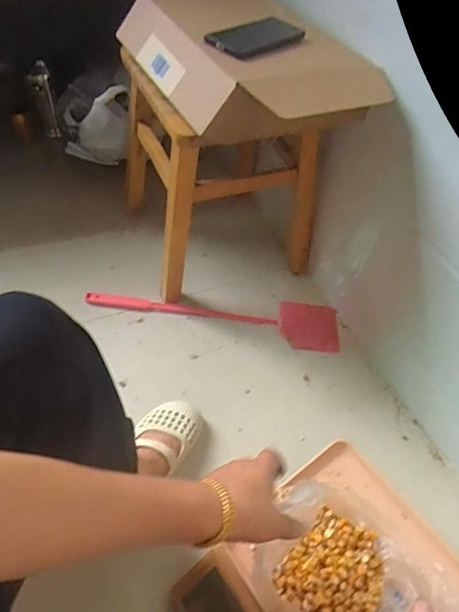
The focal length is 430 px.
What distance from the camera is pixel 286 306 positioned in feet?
3.125

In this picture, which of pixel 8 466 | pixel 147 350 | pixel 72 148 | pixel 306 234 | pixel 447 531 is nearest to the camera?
pixel 8 466

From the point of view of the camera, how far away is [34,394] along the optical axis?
1.029 ft

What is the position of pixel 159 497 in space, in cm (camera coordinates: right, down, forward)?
(-4.9, 13.5, 30.5)

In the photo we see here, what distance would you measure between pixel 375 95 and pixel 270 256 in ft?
1.575

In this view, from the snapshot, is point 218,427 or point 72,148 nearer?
point 218,427

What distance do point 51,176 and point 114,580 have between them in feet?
3.843

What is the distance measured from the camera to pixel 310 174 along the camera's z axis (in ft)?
2.776

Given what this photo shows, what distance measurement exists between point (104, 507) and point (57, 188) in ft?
4.200

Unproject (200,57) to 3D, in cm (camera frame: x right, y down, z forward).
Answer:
(-4.4, -37.3, 64.9)

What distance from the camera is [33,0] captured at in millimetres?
916

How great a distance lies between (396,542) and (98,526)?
0.373 m

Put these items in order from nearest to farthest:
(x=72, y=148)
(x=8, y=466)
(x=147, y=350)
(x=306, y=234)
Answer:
1. (x=8, y=466)
2. (x=147, y=350)
3. (x=306, y=234)
4. (x=72, y=148)

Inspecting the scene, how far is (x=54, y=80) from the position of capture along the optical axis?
133.1cm

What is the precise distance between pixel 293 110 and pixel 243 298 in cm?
46.5

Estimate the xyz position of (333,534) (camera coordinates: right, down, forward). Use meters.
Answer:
(0.128, 0.282, 0.535)

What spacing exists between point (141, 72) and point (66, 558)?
0.747m

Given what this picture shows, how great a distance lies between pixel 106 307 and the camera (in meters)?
0.905

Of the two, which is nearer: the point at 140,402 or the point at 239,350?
the point at 140,402

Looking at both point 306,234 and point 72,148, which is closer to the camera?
point 306,234

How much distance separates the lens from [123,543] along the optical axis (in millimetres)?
296

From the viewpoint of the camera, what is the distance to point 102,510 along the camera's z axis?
0.283m

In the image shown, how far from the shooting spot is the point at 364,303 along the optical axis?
94.6 cm
